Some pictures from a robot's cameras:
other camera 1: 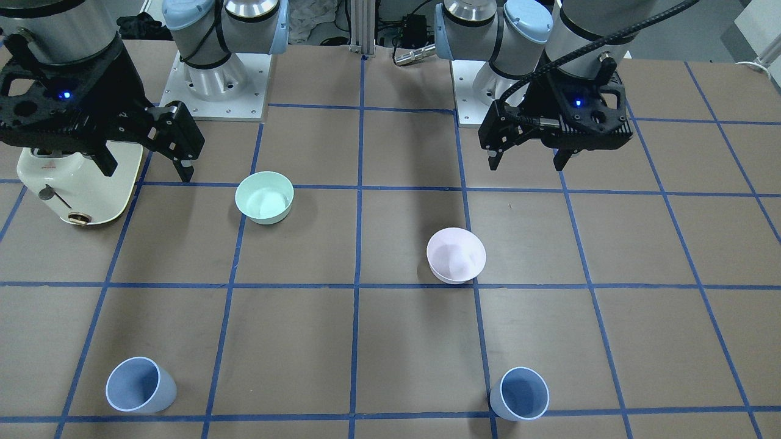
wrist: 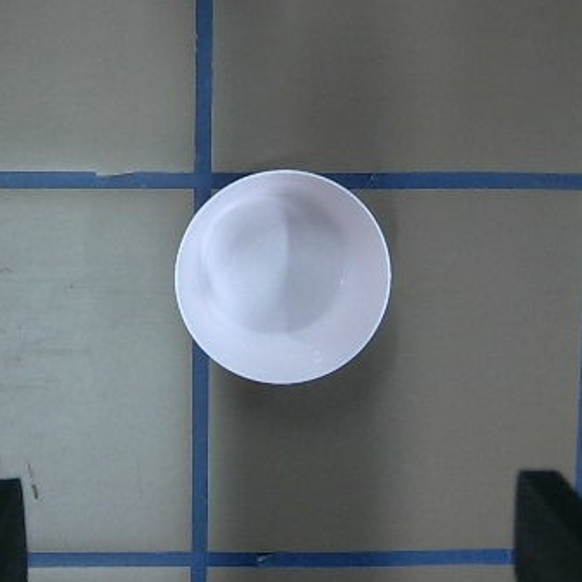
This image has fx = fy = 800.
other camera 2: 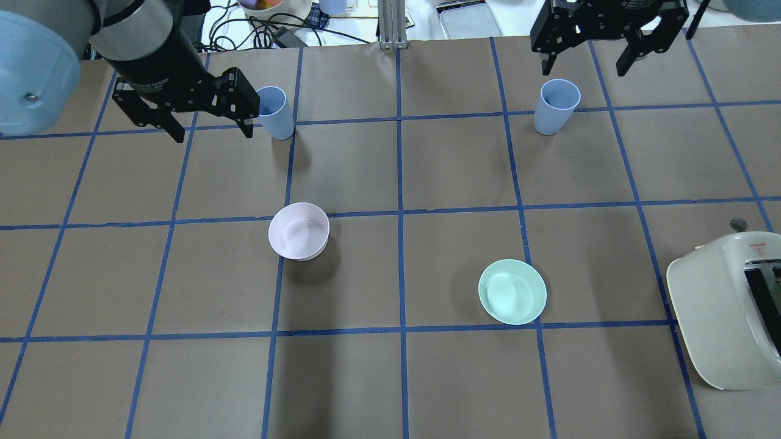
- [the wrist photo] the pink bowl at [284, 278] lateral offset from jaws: 1.4 inches to the right
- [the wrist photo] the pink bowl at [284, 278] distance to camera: 19.0 inches
